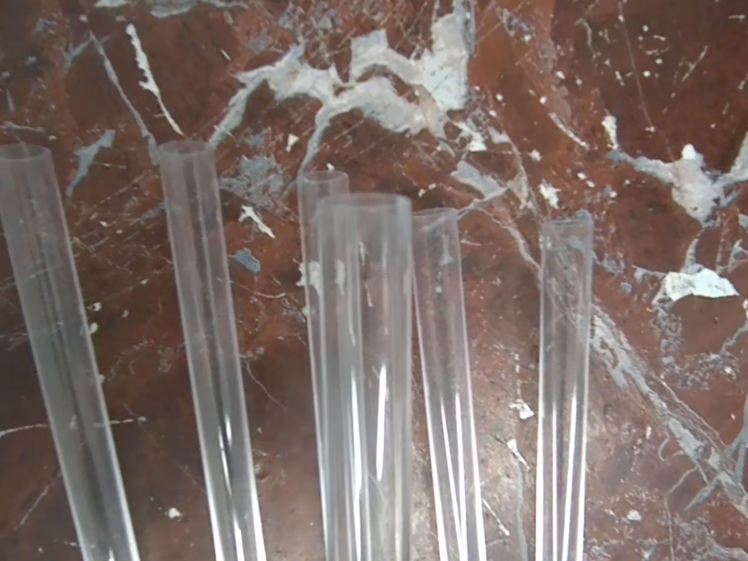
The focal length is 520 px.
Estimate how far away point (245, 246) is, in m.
0.161
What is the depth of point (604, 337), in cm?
17.8
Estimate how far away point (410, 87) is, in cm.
16.4
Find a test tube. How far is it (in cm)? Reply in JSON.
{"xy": [21, 164], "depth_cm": 14.9}
